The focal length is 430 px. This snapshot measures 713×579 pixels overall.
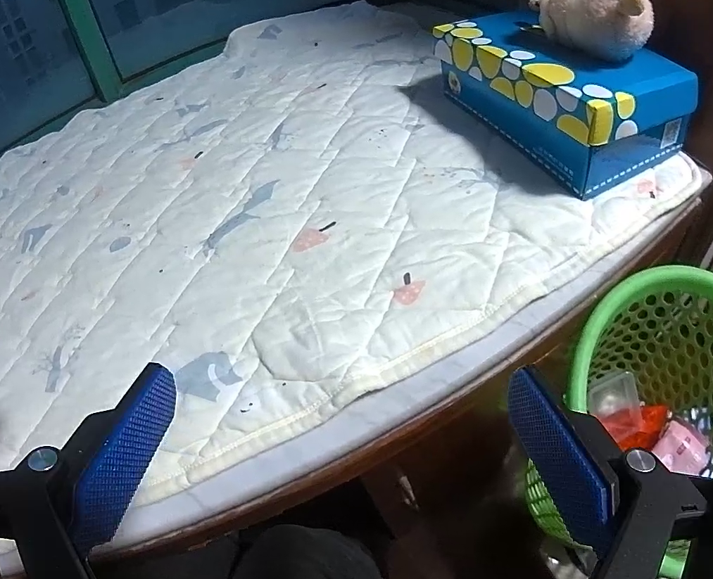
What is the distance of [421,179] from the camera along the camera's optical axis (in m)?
0.355

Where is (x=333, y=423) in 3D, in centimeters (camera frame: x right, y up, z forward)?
(-1.3, -7.6, 23.8)

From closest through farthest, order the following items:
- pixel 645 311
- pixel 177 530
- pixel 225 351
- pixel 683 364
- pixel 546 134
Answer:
pixel 177 530, pixel 225 351, pixel 546 134, pixel 645 311, pixel 683 364

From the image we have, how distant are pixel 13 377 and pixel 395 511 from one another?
0.416 meters

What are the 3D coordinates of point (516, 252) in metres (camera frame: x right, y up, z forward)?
(0.112, 0.024, 0.287)

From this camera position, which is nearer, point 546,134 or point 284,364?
point 284,364

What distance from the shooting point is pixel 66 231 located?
15.77 inches

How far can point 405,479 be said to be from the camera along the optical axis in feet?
1.184

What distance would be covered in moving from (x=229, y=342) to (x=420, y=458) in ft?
0.609

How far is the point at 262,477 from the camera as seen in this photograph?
0.223 m

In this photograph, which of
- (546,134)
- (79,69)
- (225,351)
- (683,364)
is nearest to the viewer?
(225,351)

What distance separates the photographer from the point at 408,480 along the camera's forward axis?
0.363 m

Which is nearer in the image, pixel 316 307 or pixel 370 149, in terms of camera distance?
pixel 316 307

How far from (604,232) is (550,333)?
0.088 m

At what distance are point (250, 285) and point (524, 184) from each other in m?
0.228

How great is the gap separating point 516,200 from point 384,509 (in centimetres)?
33.8

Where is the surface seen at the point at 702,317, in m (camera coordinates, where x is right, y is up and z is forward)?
(0.337, -0.037, 0.324)

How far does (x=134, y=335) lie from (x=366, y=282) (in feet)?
0.582

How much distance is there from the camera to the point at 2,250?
0.401 meters

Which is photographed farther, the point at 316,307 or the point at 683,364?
the point at 683,364

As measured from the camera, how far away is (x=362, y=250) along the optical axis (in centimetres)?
31.2

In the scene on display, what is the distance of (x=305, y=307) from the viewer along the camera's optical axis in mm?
286

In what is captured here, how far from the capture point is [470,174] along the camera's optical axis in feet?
1.138
